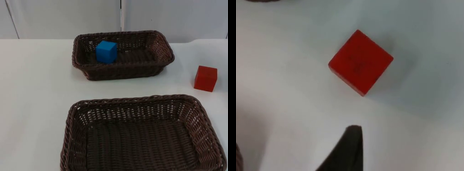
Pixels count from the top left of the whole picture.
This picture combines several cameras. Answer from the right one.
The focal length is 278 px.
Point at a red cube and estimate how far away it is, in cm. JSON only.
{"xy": [360, 62], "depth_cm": 28.5}
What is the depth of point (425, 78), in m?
0.337
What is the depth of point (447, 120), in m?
0.330
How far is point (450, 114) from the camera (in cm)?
33.2
